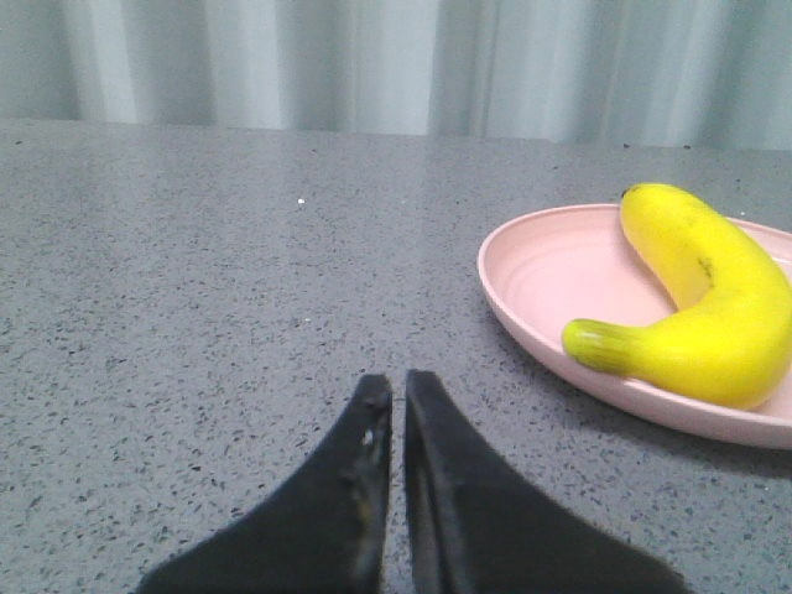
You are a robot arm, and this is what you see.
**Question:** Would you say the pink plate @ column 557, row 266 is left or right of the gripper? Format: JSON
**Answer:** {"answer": "right"}

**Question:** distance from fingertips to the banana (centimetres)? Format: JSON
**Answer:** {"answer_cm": 14.4}

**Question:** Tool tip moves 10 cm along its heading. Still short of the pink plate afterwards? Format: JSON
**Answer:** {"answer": true}

